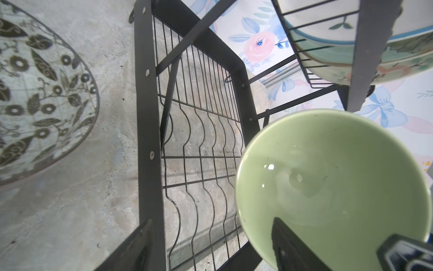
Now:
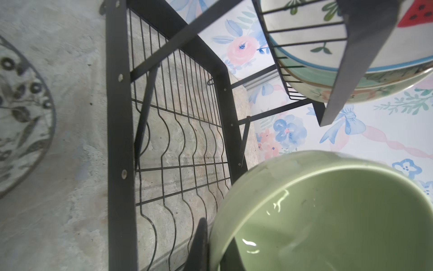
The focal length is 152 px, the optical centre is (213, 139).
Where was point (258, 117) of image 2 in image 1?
[277, 109]
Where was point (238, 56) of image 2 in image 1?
[256, 53]
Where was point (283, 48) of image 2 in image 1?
[299, 29]
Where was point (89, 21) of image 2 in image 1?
[121, 29]
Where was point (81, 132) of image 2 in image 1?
[116, 122]
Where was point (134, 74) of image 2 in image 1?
[158, 68]
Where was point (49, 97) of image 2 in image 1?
[94, 84]
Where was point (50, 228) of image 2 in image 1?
[93, 201]
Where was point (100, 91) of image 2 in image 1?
[130, 88]
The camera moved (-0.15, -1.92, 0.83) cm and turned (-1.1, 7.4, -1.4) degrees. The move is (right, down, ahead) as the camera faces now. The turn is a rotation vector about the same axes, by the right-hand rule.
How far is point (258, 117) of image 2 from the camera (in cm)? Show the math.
Same point in image 1: (277, 109)
Lens distortion: small
Without the rotation = (277, 109) rotated by (1.1, -7.4, 1.4) degrees = (256, 109)
Parallax in y = 109 - 117 = -8 px, too small to triangulate
Depth by eye ≈ 35.3 cm
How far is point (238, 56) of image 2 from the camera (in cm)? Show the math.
Same point in image 1: (256, 53)
Lens distortion: small, but non-square pixels can throw off triangulation
Depth by eye ≈ 62.6 cm
